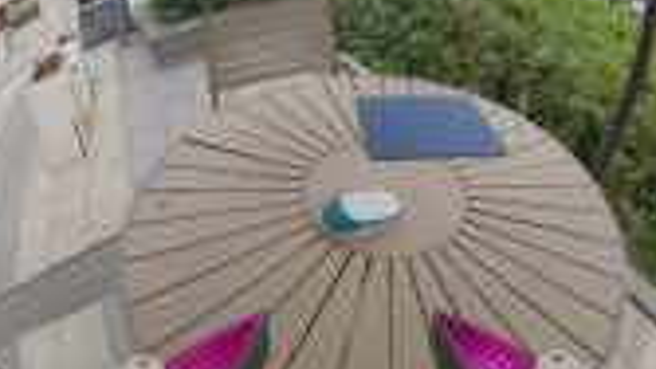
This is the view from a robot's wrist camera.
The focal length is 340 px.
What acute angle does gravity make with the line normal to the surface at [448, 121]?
1°.
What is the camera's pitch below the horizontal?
42°.
